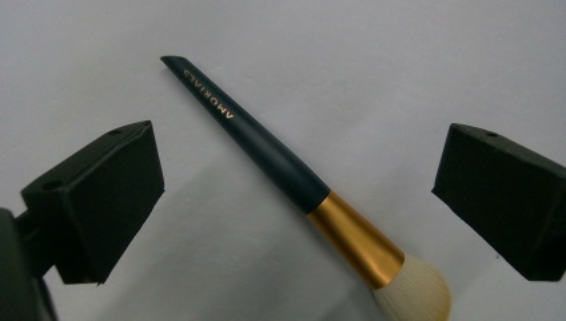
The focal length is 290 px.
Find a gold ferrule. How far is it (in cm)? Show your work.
Position in the image: (370, 252)
Edge pixels: (320, 203), (393, 276)
Size in the image = sqrt((393 - 320)^2 + (276 - 203)^2) = 103 px
Real size: about 4.6 cm
Distance from the camera = focal length * real size / size in the image = 290 * 4.6 / 103 = 13.0 cm
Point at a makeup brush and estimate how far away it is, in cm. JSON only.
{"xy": [407, 285], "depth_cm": 12.7}
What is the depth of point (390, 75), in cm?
14.9
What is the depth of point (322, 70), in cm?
14.6
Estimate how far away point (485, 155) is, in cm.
7.5
